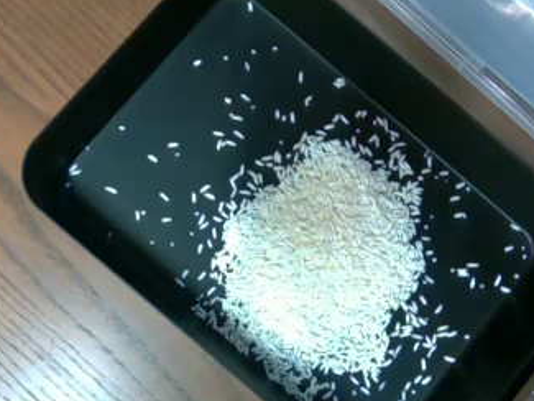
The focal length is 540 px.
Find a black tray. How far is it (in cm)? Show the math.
Position in the image: (150, 102)
Opposite edges: (121, 47), (516, 387)
Size in pixels = √((516 - 121)² + (387 - 47)²) = 521 px
Physical size ≈ 28.6 cm
Depth = focal length × physical size / size in pixels = 540 × 28.6 / 521 = 29.6 cm
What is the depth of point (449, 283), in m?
0.32
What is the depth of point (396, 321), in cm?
31.2
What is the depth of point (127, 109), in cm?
31.3
